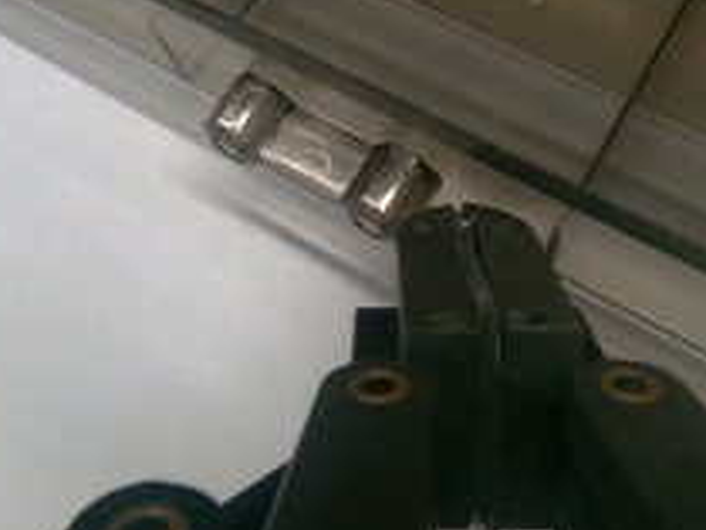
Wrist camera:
Can you tell if the surface at (450,265) is closer to the camera than the surface at (494,45)? yes
Measure how much further back the surface at (265,373) is relative to the surface at (275,146). Report lengths in cm. Tell me briefly. By about 2.0 centimetres.
Let me know the depth of the surface at (82,443). Report lengths in cm. Tell me briefly. I'd estimate 12.0 centimetres.
